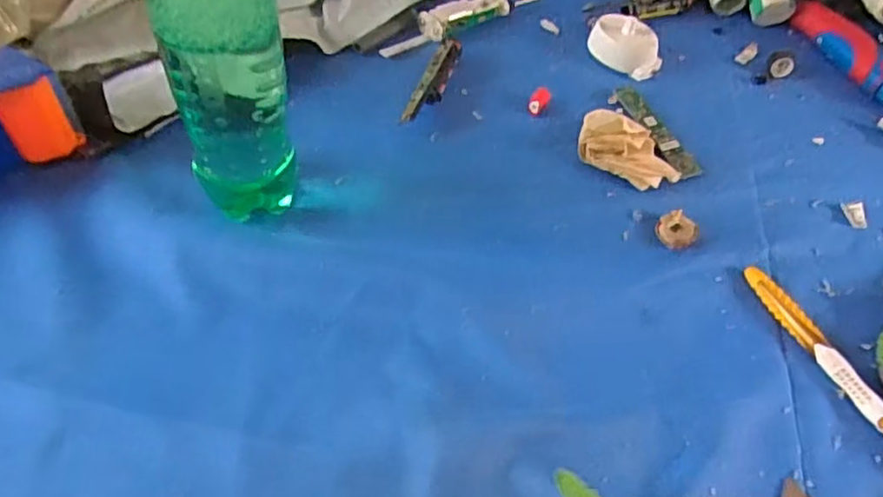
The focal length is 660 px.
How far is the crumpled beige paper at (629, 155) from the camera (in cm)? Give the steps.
Edges: (581, 127), (680, 176)
Real span ≈ 7.9 cm
Span in the image = √((680 - 581)² + (176 - 127)²) = 110 px
Depth = focal length × real span / span in the image = 660 × 7.9 / 110 = 47.4 cm
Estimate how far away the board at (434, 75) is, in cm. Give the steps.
Edges: (454, 39), (409, 121)
Real span ≈ 7.0 cm
Span in the image = √((454 - 409)² + (121 - 39)²) = 94 px
Depth = focal length × real span / span in the image = 660 × 7.0 / 94 = 49.1 cm
